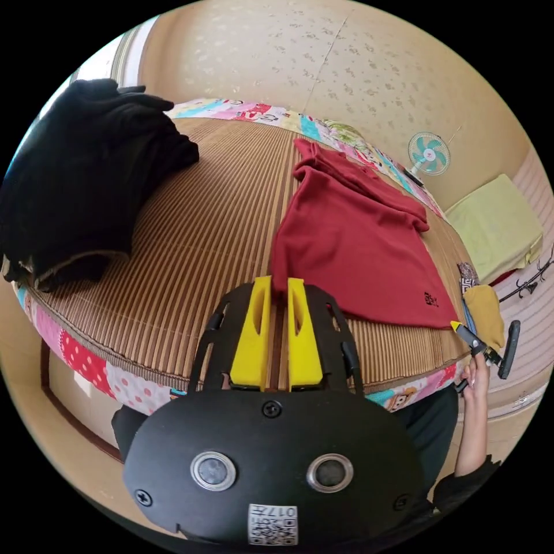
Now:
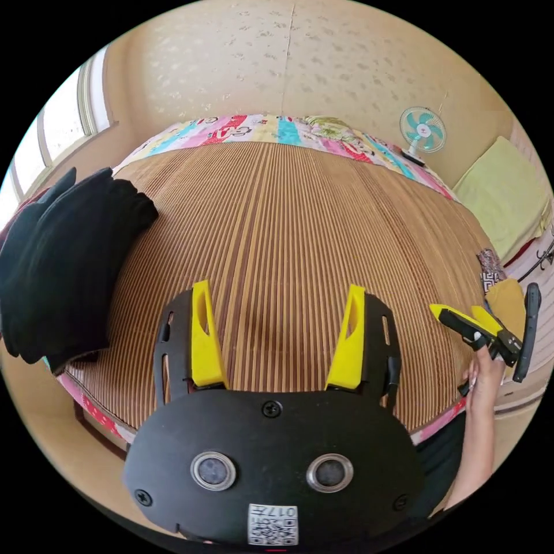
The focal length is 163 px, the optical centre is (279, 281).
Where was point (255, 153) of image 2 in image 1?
[286, 138]
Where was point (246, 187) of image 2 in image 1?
[283, 160]
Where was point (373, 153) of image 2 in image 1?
[381, 165]
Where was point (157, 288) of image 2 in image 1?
[204, 211]
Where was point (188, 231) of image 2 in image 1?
[235, 176]
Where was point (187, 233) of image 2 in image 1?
[234, 177]
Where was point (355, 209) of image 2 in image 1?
hidden
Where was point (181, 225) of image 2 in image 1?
[227, 171]
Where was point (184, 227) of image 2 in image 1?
[230, 172]
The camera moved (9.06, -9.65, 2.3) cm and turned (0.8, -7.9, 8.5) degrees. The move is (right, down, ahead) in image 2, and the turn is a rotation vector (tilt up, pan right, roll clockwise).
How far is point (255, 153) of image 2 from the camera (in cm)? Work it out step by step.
Match in image 1: (286, 138)
Lens distortion: too large to triangulate
Depth ≈ 45.3 cm
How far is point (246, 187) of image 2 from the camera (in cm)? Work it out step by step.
Match in image 1: (283, 160)
Lens distortion: too large to triangulate
Depth ≈ 34.4 cm
